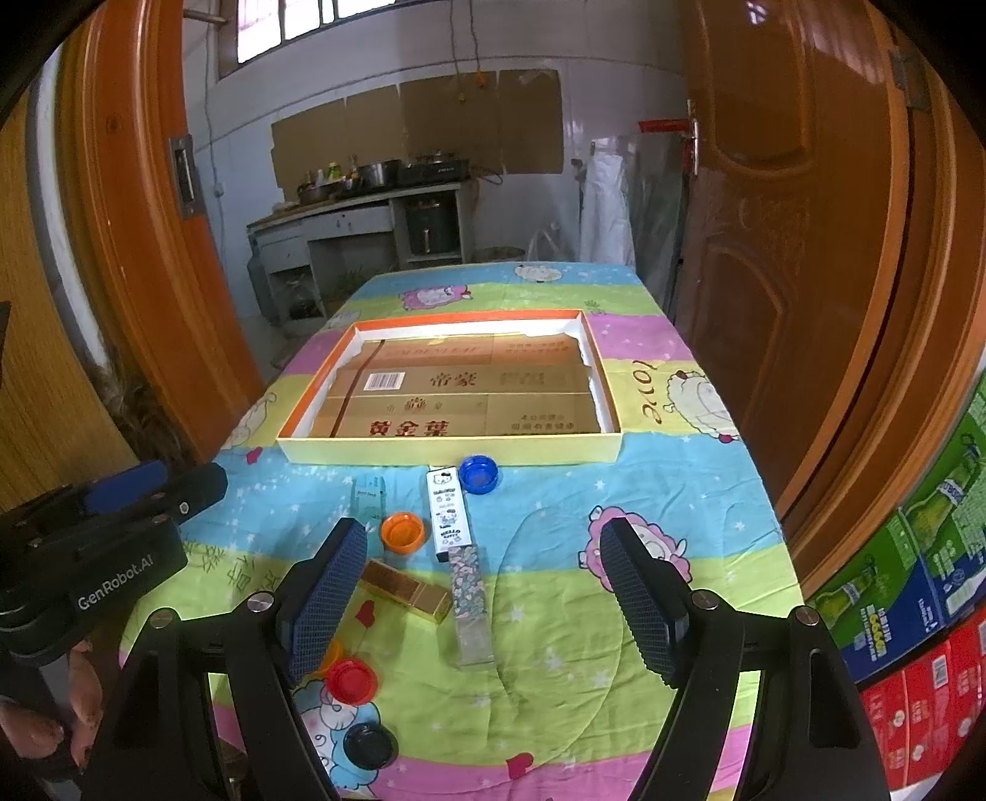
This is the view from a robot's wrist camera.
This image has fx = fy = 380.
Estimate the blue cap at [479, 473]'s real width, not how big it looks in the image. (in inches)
1.3
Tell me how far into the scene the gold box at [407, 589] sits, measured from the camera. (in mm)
215
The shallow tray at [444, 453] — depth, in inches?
11.9
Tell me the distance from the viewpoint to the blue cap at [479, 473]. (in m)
0.296
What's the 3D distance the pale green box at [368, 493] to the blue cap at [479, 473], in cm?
8.9
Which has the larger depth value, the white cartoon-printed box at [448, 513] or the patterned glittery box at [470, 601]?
white cartoon-printed box
